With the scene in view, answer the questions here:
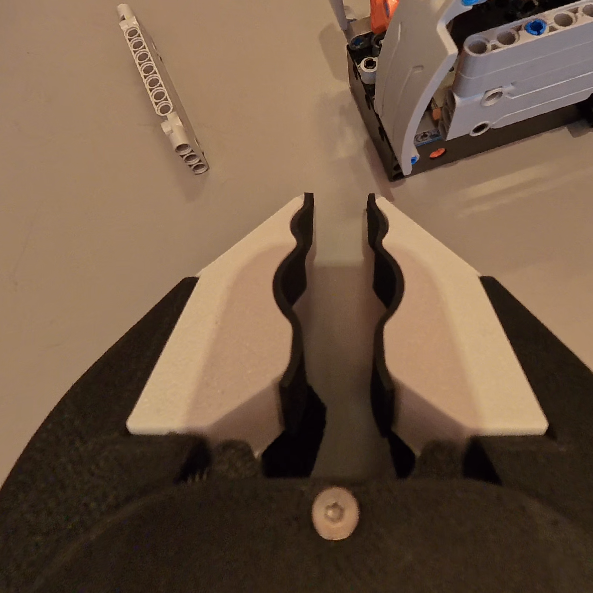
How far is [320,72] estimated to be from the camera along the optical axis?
0.596 feet

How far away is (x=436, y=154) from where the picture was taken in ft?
0.486

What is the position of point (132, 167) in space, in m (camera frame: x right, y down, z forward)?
(-0.076, -0.063, 0.191)

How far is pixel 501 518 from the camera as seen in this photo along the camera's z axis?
5.1 centimetres

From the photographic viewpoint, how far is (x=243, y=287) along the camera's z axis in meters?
0.093

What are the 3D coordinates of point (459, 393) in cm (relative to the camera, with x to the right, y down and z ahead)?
(2.8, 1.6, 6.9)

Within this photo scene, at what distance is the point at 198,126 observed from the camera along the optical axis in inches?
7.43

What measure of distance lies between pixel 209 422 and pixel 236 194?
128 millimetres

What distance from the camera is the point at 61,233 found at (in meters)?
0.191

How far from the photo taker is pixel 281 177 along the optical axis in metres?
0.175

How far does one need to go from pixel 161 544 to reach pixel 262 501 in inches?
0.47

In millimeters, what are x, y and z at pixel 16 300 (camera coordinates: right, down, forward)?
(-117, -1, 188)

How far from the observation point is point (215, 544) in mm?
53

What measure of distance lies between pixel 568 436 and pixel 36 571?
0.240 ft

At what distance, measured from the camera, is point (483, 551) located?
4.9cm
